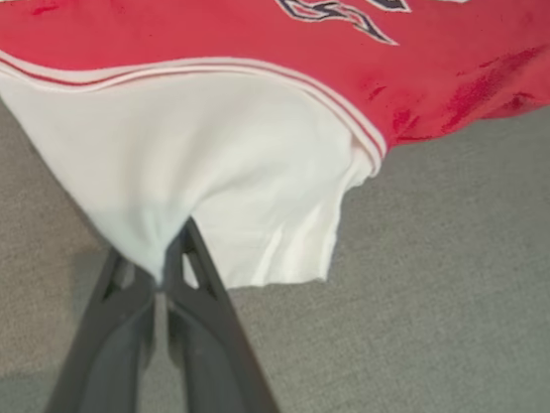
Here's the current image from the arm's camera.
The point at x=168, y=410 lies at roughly 21.9 cm from the camera.
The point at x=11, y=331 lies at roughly 20.5 cm from the camera.
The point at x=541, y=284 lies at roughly 30.7 cm from the camera.
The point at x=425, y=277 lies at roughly 28.0 cm from the camera.
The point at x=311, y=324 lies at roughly 25.3 cm from the camera.
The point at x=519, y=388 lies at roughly 29.3 cm from the camera.
